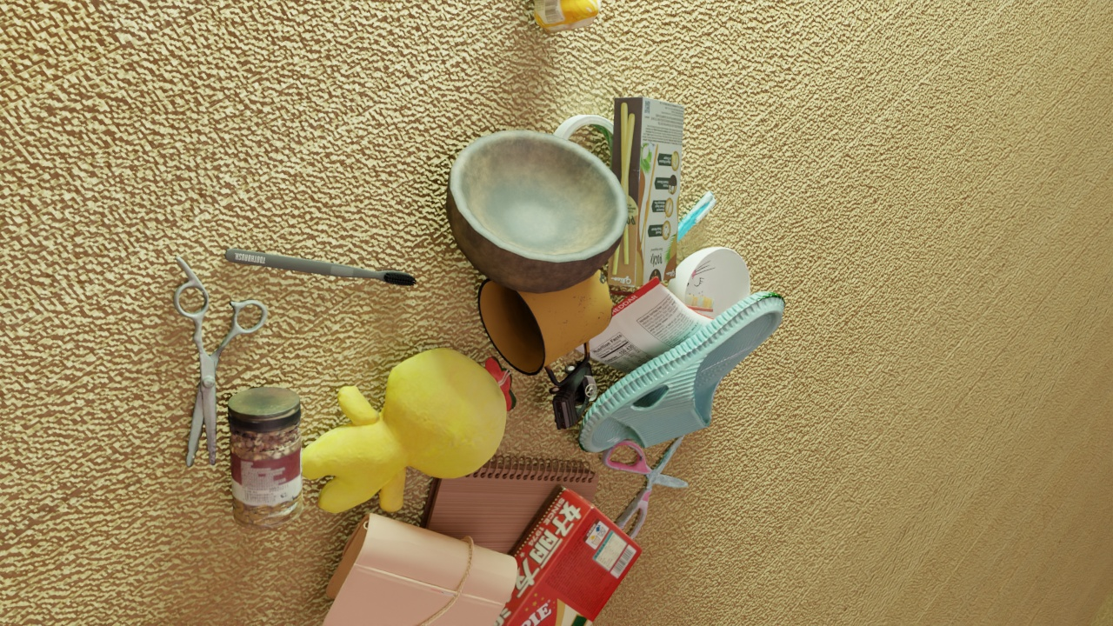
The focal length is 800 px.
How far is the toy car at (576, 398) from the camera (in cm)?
84.7
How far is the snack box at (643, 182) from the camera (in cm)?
83.5
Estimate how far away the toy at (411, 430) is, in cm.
72.7
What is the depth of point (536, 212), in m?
0.685
